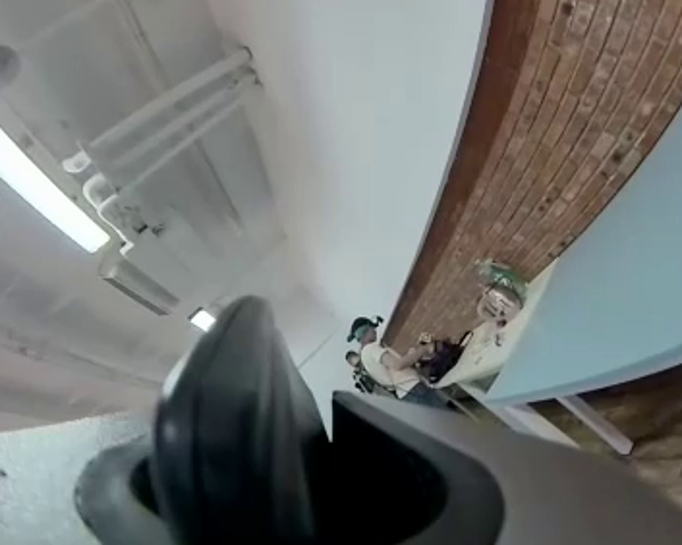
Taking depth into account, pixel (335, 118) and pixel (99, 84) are 1.5 metres apart.
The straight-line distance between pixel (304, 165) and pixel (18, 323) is 2.9 metres.
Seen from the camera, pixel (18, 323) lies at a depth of 1.6 metres.
